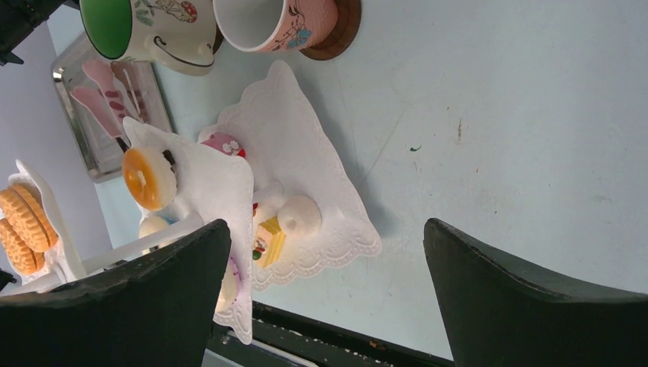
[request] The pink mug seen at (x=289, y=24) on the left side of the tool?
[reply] Yes
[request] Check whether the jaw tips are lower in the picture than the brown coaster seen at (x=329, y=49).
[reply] Yes
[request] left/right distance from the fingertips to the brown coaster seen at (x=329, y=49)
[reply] Right: 0.4 cm
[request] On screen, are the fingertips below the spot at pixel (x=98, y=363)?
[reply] No
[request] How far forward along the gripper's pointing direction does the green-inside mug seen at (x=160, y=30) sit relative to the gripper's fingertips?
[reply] 27.2 cm
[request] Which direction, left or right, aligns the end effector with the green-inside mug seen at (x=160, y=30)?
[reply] Left
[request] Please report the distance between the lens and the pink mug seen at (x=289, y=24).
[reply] 26.2 cm
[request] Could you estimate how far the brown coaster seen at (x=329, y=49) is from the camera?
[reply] 34.9 cm
